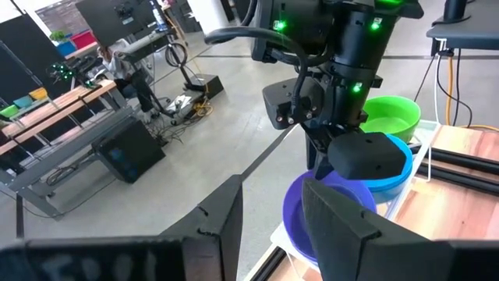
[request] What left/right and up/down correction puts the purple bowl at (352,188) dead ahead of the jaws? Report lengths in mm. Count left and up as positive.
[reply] [-133, -128]
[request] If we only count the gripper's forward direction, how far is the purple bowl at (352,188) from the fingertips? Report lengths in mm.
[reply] 219
